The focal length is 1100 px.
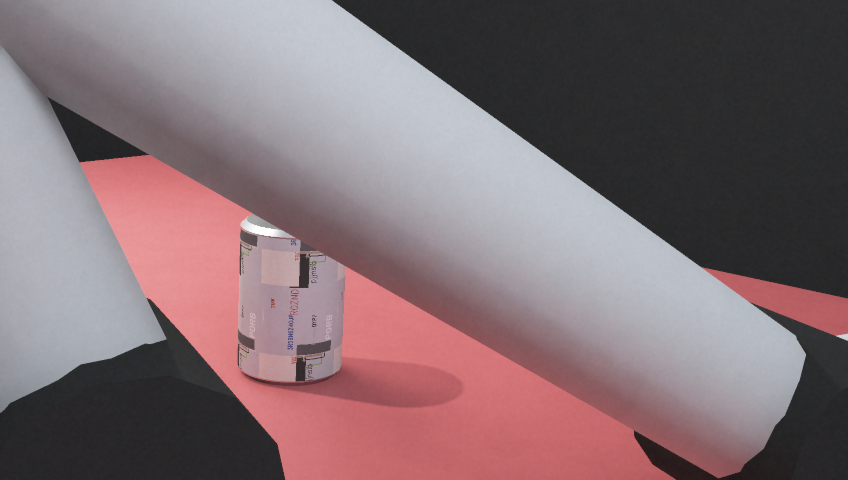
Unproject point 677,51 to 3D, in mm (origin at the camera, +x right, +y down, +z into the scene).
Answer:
(826, -614, 3577)

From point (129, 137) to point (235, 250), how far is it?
2.611 feet

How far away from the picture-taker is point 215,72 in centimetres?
30.9

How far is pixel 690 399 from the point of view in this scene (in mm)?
426

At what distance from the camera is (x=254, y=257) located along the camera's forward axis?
74.0cm

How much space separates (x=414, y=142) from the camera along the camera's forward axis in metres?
0.344

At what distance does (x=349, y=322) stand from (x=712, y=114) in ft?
9.458

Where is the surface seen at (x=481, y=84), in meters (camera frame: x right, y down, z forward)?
(0.204, -0.551, 3.886)

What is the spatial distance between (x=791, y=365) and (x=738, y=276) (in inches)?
27.57

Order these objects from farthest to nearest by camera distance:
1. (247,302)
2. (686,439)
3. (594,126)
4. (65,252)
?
(594,126), (247,302), (686,439), (65,252)

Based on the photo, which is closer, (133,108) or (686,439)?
(133,108)

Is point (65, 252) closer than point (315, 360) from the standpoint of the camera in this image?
Yes

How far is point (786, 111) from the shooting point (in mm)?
3468

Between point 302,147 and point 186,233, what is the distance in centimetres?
87.2

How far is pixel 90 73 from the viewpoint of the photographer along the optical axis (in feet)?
0.990

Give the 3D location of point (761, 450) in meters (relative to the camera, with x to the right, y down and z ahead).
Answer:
(0.139, 0.087, 0.453)

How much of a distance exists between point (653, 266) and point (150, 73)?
0.658ft

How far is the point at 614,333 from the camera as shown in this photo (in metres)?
0.399

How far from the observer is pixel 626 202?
3742 mm

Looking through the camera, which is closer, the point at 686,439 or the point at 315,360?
the point at 686,439

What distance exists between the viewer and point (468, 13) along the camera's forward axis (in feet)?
12.655

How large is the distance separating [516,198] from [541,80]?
11.431 ft

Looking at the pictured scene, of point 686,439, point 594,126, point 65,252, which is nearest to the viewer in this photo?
point 65,252
